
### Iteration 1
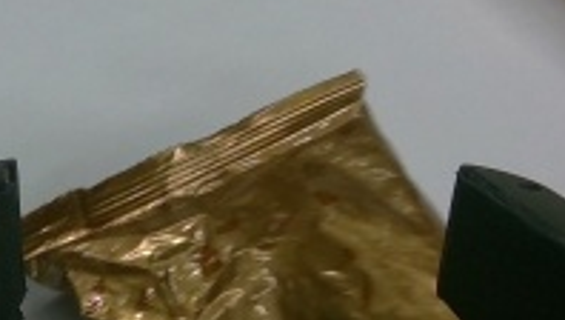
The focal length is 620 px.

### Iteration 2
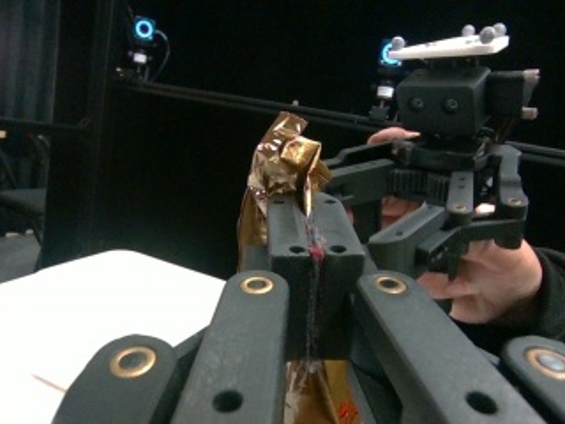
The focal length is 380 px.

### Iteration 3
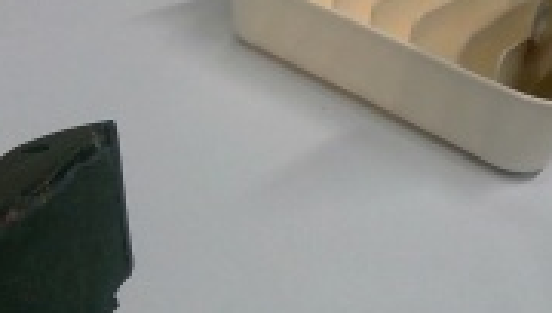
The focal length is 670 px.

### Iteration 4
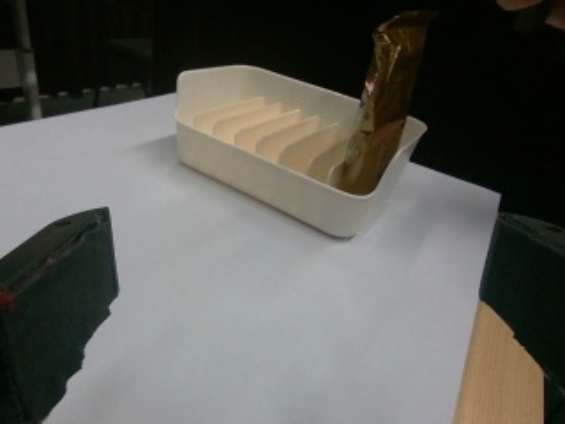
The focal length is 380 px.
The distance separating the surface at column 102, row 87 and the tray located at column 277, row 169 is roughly 232 cm.
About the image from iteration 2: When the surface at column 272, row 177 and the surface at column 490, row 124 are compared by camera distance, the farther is the surface at column 490, row 124.
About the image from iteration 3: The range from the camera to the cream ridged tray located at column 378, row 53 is 34 cm.
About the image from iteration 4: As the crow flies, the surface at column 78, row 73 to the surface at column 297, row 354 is 238 cm.
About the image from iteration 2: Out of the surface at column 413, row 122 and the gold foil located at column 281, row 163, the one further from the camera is the surface at column 413, row 122.
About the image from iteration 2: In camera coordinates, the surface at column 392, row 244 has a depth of 14 cm.
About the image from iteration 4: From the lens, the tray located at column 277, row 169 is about 33 cm away.
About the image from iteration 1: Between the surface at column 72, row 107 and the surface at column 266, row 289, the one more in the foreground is the surface at column 266, row 289.
